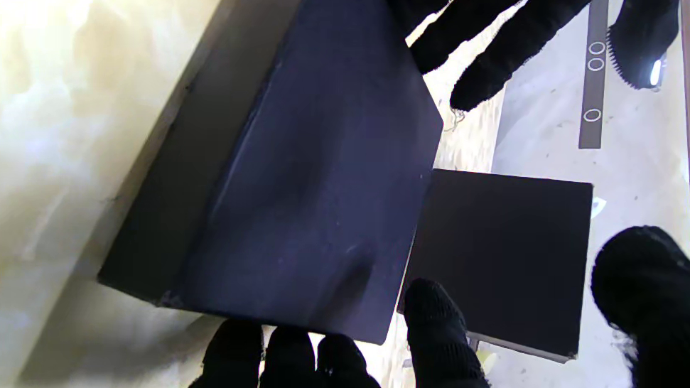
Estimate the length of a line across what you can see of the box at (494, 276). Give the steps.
Actual size ≈ 14.8 cm
Edges: (488, 341), (504, 175)
Size in the image = sqrt((504 - 488)^2 + (341 - 175)^2) = 167 px
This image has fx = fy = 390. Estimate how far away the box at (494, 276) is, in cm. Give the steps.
Distance from the camera = focal length * actual size / size in the image = 390 * 14.8 / 167 = 34.6 cm
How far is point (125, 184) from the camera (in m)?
0.118
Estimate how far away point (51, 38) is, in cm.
9.6
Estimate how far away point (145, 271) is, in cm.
9.1
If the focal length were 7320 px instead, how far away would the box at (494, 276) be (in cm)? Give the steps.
Distance from the camera = focal length * actual size / size in the image = 7320 * 14.8 / 167 = 648.7 cm
